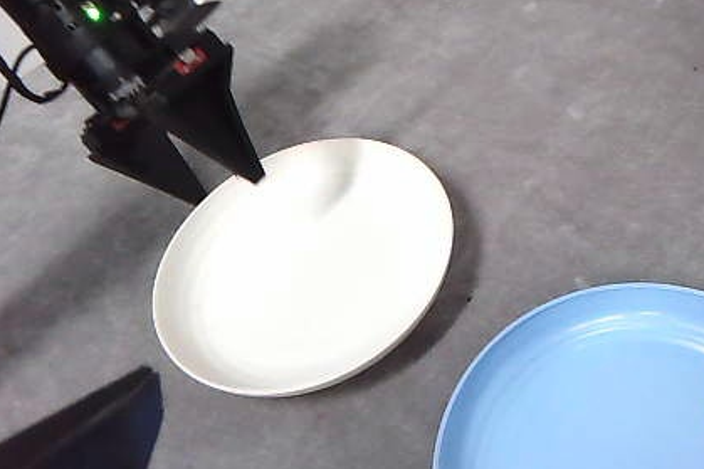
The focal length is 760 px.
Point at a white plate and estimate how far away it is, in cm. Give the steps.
Pixel: (296, 276)
Endpoints: (166, 347), (443, 190)
Apparent size = √((443 − 166)² + (347 − 190)²) = 318 px
Real size ≈ 19.3 cm
Depth = focal length × real size ÷ apparent size = 760 × 19.3 ÷ 318 = 46.1 cm
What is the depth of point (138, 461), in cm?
11.5
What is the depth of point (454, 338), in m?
0.440
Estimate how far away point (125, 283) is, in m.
0.533
